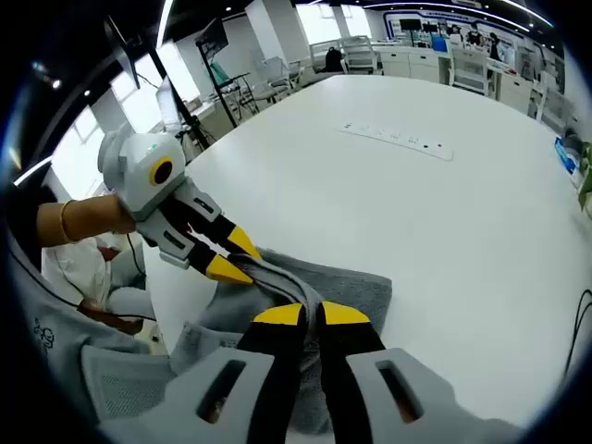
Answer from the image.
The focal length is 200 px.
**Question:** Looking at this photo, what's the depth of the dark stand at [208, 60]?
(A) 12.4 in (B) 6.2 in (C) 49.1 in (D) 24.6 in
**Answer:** C

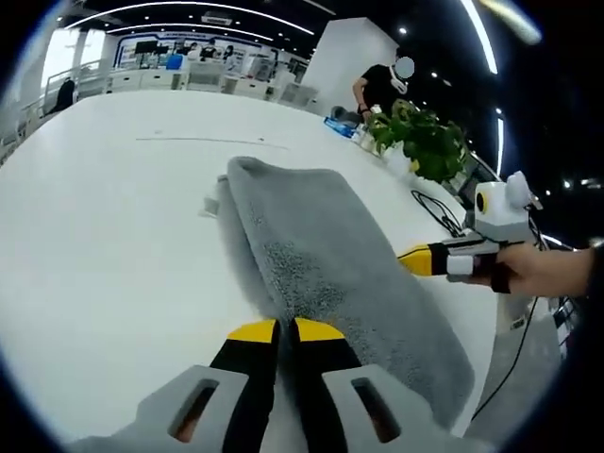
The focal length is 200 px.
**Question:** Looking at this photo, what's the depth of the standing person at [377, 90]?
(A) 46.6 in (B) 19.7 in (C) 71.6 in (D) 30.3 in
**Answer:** A

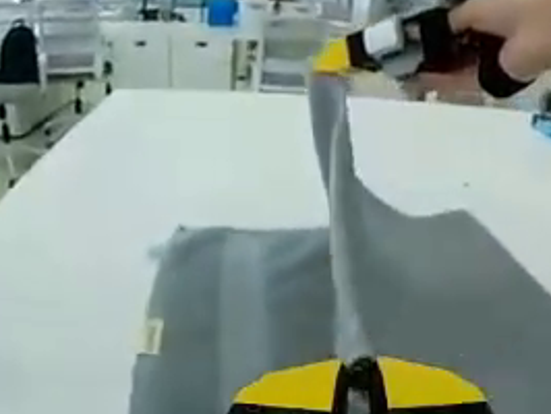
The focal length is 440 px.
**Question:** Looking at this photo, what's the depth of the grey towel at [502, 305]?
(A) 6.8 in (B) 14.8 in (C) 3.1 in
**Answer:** B

